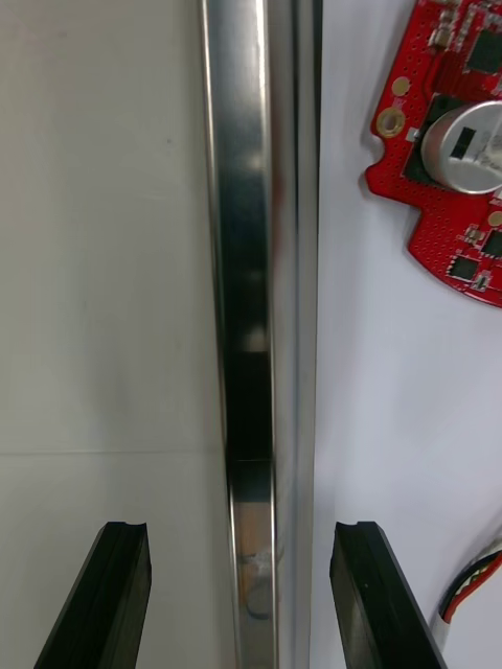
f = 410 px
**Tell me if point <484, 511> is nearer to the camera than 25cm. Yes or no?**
Yes

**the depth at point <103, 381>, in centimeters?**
12.4cm

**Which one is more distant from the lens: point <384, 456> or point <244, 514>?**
Point <384, 456>

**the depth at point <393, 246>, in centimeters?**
10.2cm

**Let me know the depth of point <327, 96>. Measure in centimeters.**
9.1cm

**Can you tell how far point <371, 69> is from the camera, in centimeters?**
8.9cm

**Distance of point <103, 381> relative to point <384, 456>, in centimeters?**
8.7cm

